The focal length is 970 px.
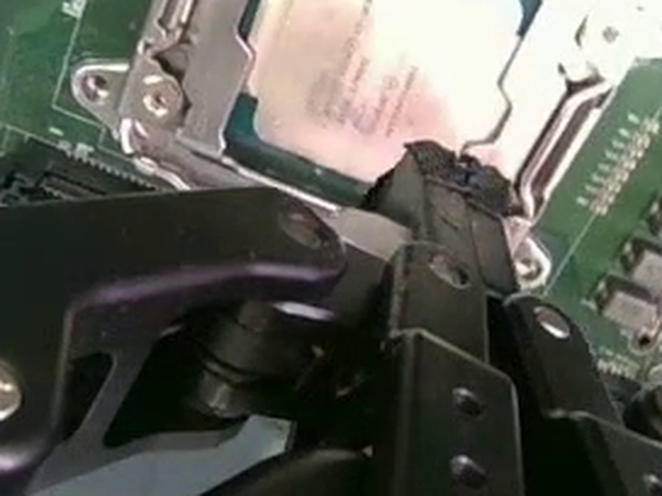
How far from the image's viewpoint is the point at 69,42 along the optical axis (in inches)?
7.26

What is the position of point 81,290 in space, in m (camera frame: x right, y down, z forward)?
(-0.022, 0.004, 0.085)

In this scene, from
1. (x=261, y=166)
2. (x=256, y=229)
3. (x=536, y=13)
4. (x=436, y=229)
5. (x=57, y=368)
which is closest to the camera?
(x=57, y=368)

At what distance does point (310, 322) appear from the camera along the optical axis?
108mm

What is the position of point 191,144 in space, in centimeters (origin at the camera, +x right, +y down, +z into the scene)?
(-2.7, -2.0, 18.6)

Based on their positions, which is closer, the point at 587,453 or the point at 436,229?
the point at 587,453

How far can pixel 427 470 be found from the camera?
0.261ft

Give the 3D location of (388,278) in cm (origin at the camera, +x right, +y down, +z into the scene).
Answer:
(0.7, 0.4, 11.7)

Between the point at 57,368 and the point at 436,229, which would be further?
the point at 436,229

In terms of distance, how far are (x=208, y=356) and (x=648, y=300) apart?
0.119m

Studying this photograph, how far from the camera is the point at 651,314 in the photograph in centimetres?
19.8

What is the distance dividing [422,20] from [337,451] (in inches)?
3.99

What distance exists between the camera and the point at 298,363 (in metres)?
0.111

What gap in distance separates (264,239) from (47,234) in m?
0.025

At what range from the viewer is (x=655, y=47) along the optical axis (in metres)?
0.175

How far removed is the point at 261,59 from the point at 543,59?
0.051 metres

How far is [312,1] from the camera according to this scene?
0.556ft

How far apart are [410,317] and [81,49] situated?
0.350 ft

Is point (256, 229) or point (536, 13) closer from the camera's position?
point (256, 229)

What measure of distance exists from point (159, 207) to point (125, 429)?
2.3 centimetres

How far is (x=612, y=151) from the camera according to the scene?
0.614 feet

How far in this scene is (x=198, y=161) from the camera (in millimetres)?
190

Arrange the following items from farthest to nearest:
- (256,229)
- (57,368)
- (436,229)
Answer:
(436,229) > (256,229) > (57,368)
